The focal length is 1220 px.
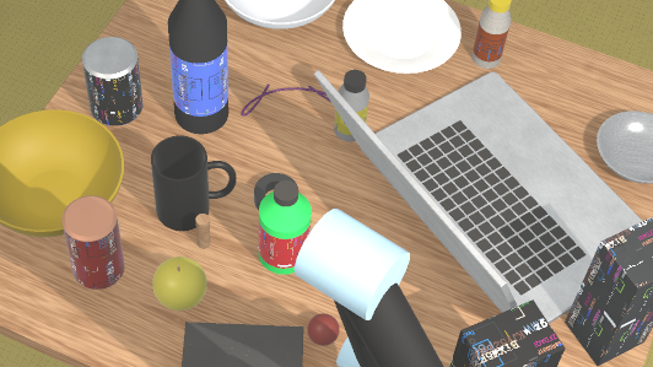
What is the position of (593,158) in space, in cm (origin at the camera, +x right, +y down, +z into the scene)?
(37.0, -3.4, 169.6)

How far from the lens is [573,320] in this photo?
1.519 metres

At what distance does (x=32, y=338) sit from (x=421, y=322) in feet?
1.587

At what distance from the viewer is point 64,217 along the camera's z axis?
144.8cm

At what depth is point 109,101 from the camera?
1634 millimetres

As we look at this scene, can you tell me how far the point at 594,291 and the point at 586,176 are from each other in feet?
0.858

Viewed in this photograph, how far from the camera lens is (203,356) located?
4.806 ft

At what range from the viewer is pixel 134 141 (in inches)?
65.75

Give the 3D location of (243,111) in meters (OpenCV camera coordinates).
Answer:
(-0.117, -0.102, 1.707)

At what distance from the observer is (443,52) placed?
1778 millimetres

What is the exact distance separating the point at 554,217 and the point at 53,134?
0.680 m

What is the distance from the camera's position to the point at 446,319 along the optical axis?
1.536 metres

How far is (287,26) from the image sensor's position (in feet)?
5.753

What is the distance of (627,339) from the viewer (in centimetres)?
148.5

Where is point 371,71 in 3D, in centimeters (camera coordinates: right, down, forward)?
(6.5, -16.2, 176.6)
